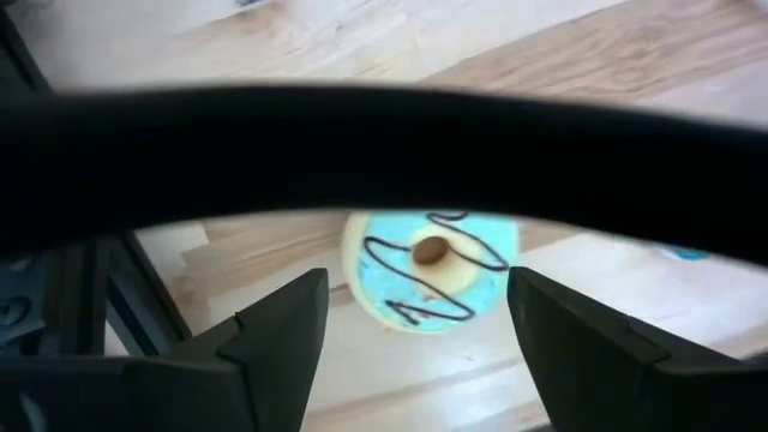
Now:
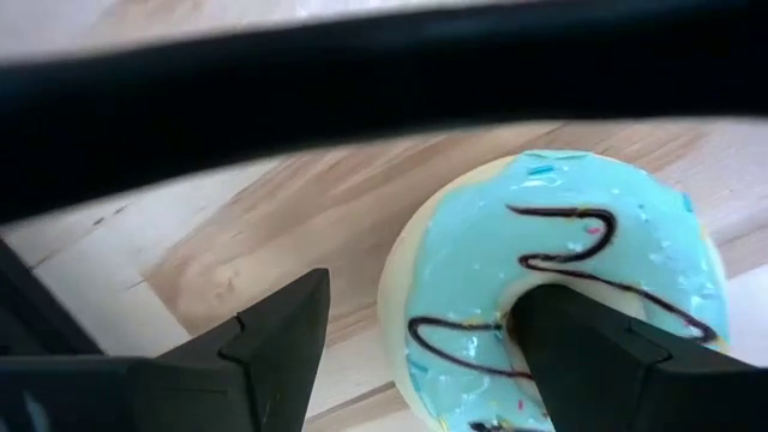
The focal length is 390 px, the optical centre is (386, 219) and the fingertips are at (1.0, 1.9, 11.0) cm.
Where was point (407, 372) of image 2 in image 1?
[357, 267]
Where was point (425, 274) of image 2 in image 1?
[376, 217]
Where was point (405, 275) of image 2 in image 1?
[364, 218]
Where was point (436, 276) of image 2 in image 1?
[383, 218]
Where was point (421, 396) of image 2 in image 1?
[361, 282]
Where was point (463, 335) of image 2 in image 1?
[391, 251]
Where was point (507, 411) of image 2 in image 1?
[406, 295]
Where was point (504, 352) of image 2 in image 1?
[409, 264]
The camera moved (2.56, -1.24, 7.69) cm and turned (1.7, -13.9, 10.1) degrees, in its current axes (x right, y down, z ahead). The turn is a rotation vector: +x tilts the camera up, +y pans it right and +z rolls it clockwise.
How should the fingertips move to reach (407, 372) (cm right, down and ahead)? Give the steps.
Same point in image 1: (357, 267)
Lens distortion: small
Corrected for the turn = (357, 267) rotated by (-1.7, 13.9, -10.1) degrees = (462, 276)
Parallax in y = 276 - 372 = -96 px
Pixels from centre = 276 - 219 = 57 px
Depth = (focal length * move down - pixels from centre * move ahead) / parallax = (390 * (-1.24) - 57 * 7.69) / (-96) = (-483.6 - 438.33) / (-96) = -921.93 / (-96) = 9.6 cm
Right of the camera = (x - centre x) * depth / focal length = (407 - 386) * 9.6 / 390 = 0.5 cm
Down from the camera = (y - centre y) * depth / focal length = (372 - 219) * 9.6 / 390 = 3.8 cm
From the fingertips = (right, down, depth) - fingertips = (0.5, 3.8, 9.6) - (1.0, 1.9, 11.0) = (-0.5, 1.9, -1.4) cm
Between the fingers? maybe
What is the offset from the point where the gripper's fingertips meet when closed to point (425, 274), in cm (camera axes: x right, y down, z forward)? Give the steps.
Same point in image 1: (376, 217)
Lens distortion: small
Corrected for the turn = (376, 217) rotated by (-1.7, 13.9, -10.1) degrees = (472, 222)
Parallax in y = 222 - 274 = -52 px
Pixels from centre = 222 - 219 = 3 px
Depth = (focal length * move down - pixels from centre * move ahead) / parallax = (390 * (-1.24) - 3 * 7.69) / (-52) = (-483.6 - 23.07) / (-52) = -506.67 / (-52) = 9.7 cm
Right of the camera = (x - centre x) * depth / focal length = (425 - 386) * 9.7 / 390 = 1.0 cm
Down from the camera = (y - centre y) * depth / focal length = (274 - 219) * 9.7 / 390 = 1.4 cm
From the fingertips = (right, down, depth) - fingertips = (1.0, 1.4, 9.7) - (1.0, 1.9, 11.0) = (0.0, -0.5, -1.3) cm
Between the fingers? yes
